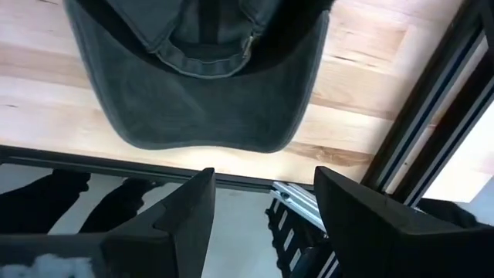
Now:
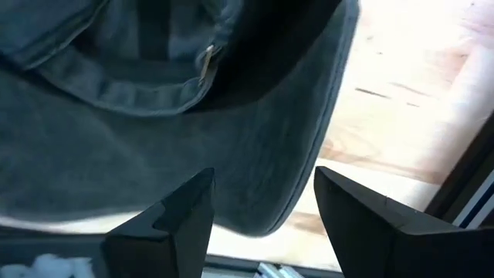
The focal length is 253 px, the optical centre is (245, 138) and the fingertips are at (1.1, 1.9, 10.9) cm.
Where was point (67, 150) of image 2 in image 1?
[162, 100]
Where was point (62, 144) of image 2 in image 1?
[160, 96]
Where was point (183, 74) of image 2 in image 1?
[229, 51]
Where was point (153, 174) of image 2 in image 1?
[208, 118]
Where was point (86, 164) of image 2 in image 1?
[170, 111]
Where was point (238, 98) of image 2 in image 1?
[262, 65]
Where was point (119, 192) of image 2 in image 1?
[186, 132]
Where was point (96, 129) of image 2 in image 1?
[178, 86]
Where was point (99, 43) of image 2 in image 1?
[177, 35]
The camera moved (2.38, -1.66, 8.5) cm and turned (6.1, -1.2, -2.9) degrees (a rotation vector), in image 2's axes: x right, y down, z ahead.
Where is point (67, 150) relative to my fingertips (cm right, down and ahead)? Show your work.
In image 1: (162, 100)
Lens distortion: small
Corrected for the turn = (162, 100) rotated by (-6.1, 1.2, 2.9) degrees = (170, 123)
Disparity in x = 170 - 67 = 103 px
Pixels from centre = 170 - 245 = -75 px
Depth = (focal length · move right - pixels from centre · move ahead) / disparity = (253 · 2.38 - (-75) · 8.5) / 103 = (602.14 - (-637.5)) / 103 = 1239.64 / 103 = 12.0 cm
Right of the camera ≈ -8.6 cm
Down from the camera ≈ 0.6 cm
From the fingertips = (right, down, depth) - fingertips = (-8.6, 0.6, 12.0) - (1.1, 1.9, 10.9) = (-9.7, -1.3, 1.1) cm
Between the fingers? no
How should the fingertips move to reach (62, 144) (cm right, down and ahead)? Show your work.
In image 1: (160, 96)
Lens distortion: small
Corrected for the turn = (160, 96) rotated by (-6.1, 1.2, 2.9) degrees = (168, 119)
Disparity in x = 168 - 62 = 106 px
Pixels from centre = 168 - 245 = -77 px
Depth = (focal length · move right - pixels from centre · move ahead) / disparity = (253 · 2.38 - (-77) · 8.5) / 106 = (602.14 - (-654.5)) / 106 = 1256.64 / 106 = 11.9 cm
Right of the camera = (x - centre x) · depth / focal length = (62 - 245) · 11.9 / 253 = -8.6 cm
Down from the camera = (y - centre y) · depth / focal length = (144 - 138) · 11.9 / 253 = 0.3 cm
From the fingertips = (right, down, depth) - fingertips = (-8.6, 0.3, 11.9) - (1.1, 1.9, 10.9) = (-9.7, -1.6, 1.0) cm
Between the fingers? no
